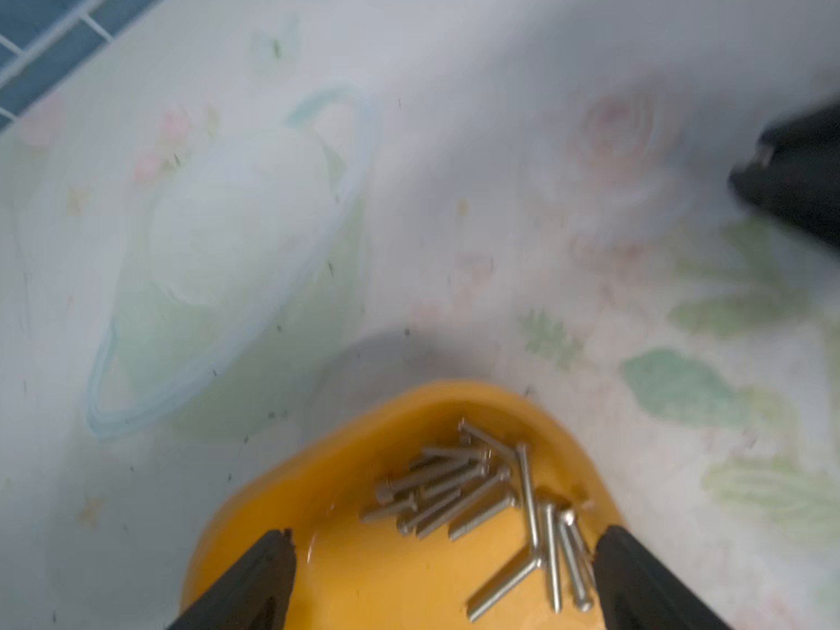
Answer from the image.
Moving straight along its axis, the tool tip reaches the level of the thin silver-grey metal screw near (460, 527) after 6 cm.
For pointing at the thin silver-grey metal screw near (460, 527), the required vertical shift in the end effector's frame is down.
